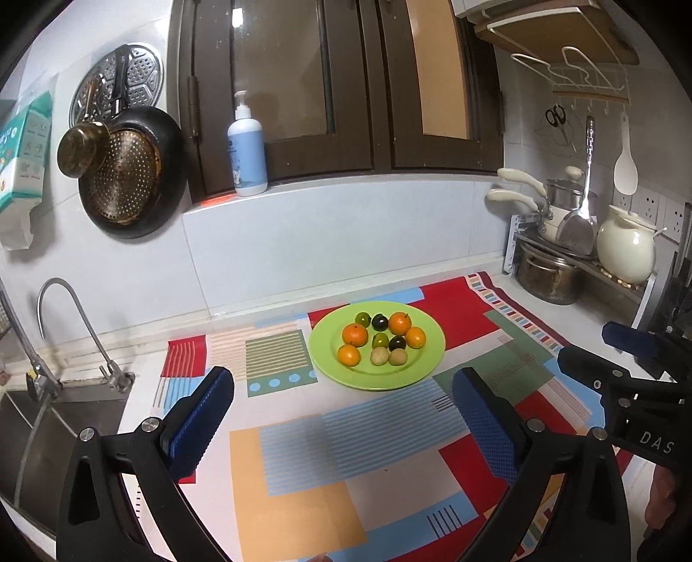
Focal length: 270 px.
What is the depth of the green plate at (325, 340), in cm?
42.3
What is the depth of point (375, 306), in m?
0.500
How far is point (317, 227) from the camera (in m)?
0.450
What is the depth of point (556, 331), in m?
0.397
